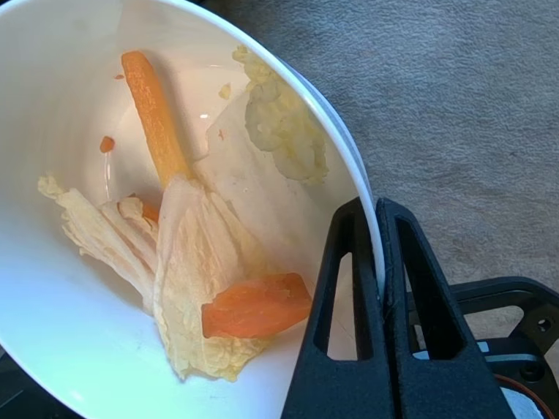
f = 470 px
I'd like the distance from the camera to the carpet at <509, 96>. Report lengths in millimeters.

~663 millimeters

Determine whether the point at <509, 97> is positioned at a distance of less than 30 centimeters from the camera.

no

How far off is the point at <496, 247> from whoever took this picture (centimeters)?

~74 centimeters

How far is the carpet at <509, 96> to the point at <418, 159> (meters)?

~0.16 meters

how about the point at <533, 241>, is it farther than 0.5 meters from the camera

yes

